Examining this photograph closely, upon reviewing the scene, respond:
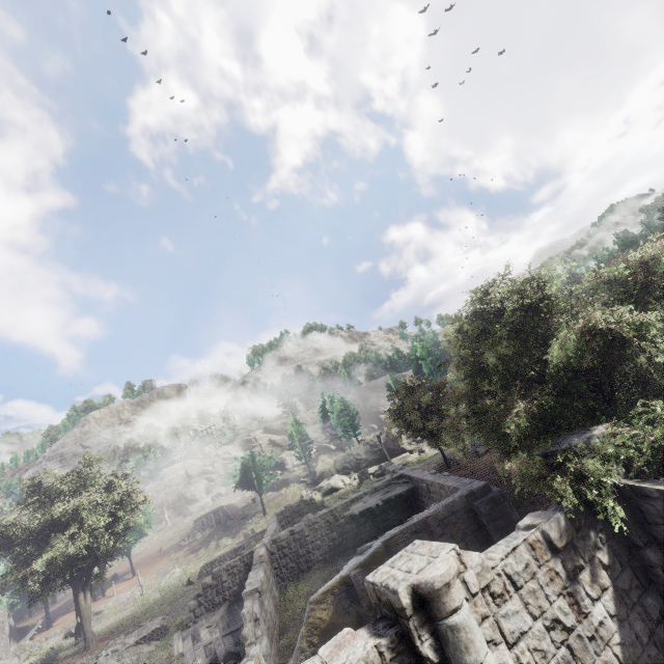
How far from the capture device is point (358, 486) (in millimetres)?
38844

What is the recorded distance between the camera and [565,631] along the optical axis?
5.55m

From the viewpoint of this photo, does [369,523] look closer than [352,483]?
Yes

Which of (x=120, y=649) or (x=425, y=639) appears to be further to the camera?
(x=120, y=649)

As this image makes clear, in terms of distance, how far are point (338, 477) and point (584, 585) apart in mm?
41778

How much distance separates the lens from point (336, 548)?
1945 cm

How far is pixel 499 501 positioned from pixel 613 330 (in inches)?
299

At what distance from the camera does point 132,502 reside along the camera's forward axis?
80.6ft

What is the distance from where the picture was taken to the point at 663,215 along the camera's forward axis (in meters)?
71.0

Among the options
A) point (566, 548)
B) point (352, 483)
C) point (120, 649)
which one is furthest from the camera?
point (352, 483)

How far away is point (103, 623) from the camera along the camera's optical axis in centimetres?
2725

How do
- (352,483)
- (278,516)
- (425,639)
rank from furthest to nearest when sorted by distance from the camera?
(352,483)
(278,516)
(425,639)

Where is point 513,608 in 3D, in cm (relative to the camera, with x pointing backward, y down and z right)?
(-548, 457, 299)

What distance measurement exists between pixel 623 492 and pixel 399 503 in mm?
15838

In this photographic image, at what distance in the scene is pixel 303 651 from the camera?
10.0 metres

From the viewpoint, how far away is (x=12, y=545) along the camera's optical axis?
1967 cm

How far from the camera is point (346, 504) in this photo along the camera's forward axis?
66.5ft

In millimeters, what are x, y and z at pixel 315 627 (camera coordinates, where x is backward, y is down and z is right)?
(-10172, 9043, -493)

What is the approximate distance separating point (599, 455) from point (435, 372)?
51853 mm

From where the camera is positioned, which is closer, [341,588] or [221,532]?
[341,588]

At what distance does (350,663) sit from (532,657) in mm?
3090

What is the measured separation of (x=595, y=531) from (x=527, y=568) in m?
1.88

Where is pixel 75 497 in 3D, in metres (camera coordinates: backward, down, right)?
(-19.62, 9.78, -15.18)
